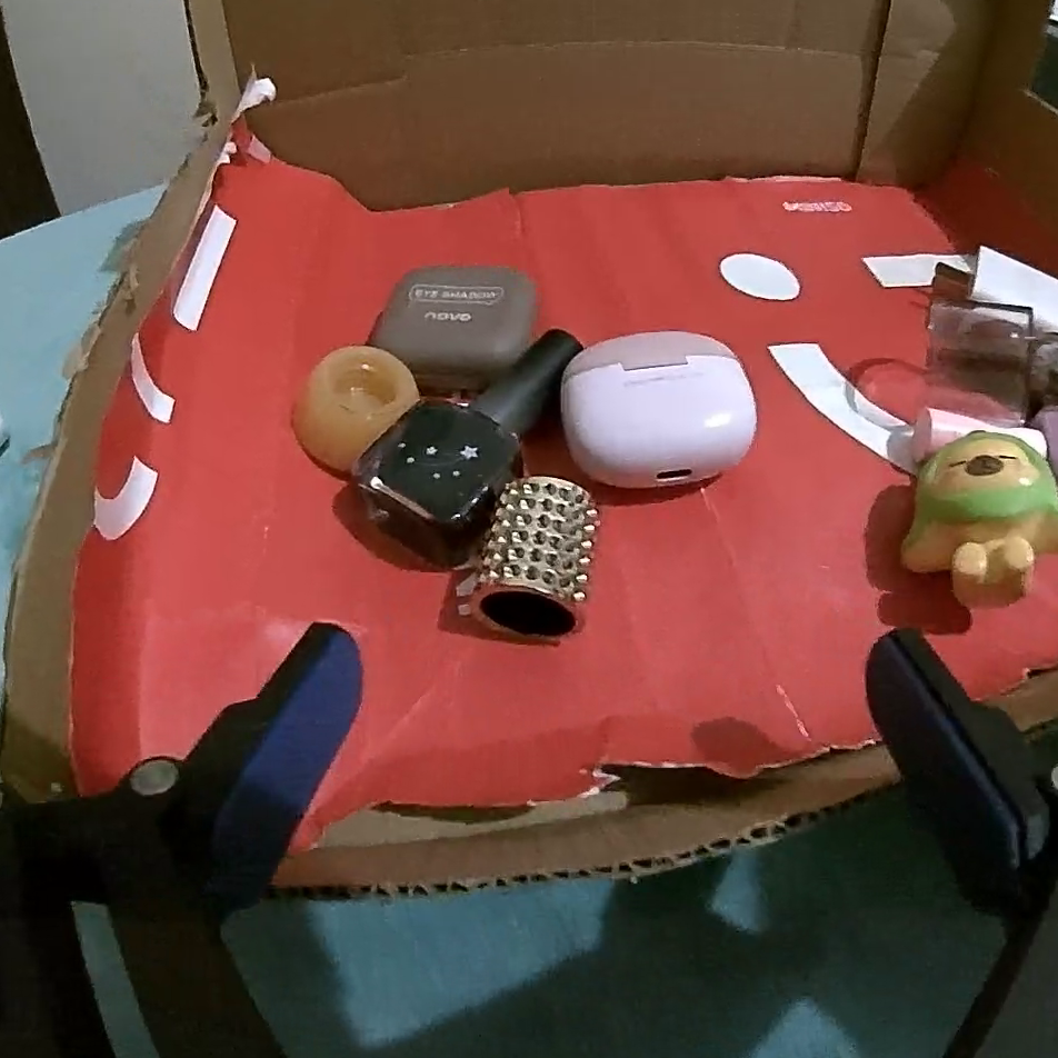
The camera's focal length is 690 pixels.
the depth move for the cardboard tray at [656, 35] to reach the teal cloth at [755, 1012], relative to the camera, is closer
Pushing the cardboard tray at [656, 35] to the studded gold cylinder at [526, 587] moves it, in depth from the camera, closer
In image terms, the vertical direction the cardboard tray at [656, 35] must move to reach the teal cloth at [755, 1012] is down.
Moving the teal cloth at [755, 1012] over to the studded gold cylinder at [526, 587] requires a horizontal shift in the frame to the left.
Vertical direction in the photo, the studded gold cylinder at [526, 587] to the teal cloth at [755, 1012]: down.
